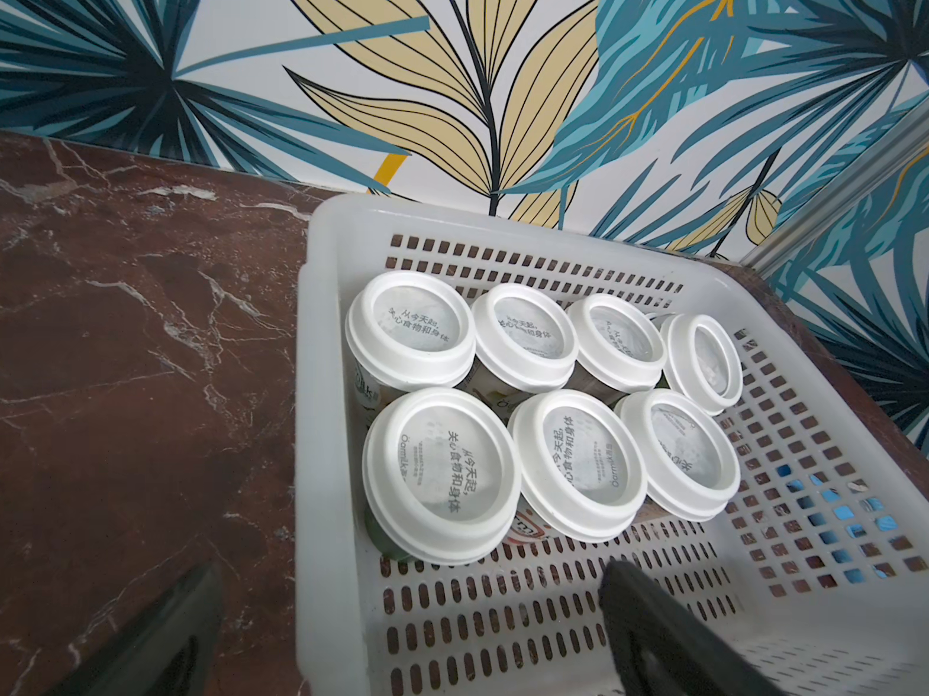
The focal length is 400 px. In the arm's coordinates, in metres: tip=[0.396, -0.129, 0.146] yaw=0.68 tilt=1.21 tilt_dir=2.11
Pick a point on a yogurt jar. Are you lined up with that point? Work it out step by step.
Yogurt jar: at (440, 454)
Going straight down, the gripper lands at: (317, 648)
Gap right in the image ≈ 0.034 m
Gap up in the image ≈ 0.061 m
Image right, in the arm's axes = (cos(yaw), sin(yaw)) = (cos(0.68), sin(0.68)) = (0.778, 0.629)
Image up, in the arm's axes = (-sin(yaw), cos(yaw)) = (-0.629, 0.778)
Move = gap right * image right + gap up * image up = 0.034 * (0.778, 0.629) + 0.061 * (-0.629, 0.778) = (-0.012, 0.069) m
Goal = tip + move = (0.396, -0.129) + (-0.012, 0.069) = (0.384, -0.060) m
Distance to move = sqrt((-0.012)^2 + 0.069^2) = 0.070 m
Lined up (within 0.02 m)? 0.070 >= 0.02, so no
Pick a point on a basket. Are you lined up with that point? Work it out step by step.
Basket: at (831, 578)
Going straight down, the gripper lands at: (317, 648)
Gap right in the image ≈ 0.312 m
Gap up in the image ≈ 0.038 m
Image right, in the arm's axes = (cos(yaw), sin(yaw)) = (cos(0.68), sin(0.68)) = (0.778, 0.629)
Image up, in the arm's axes = (-sin(yaw), cos(yaw)) = (-0.629, 0.778)
Move = gap right * image right + gap up * image up = 0.312 * (0.778, 0.629) + 0.038 * (-0.629, 0.778) = (0.219, 0.226) m
Goal = tip + move = (0.396, -0.129) + (0.219, 0.226) = (0.615, 0.097) m
Distance to move = sqrt(0.219^2 + 0.226^2) = 0.315 m
Lined up (within 0.02 m)? 0.315 >= 0.02, so no
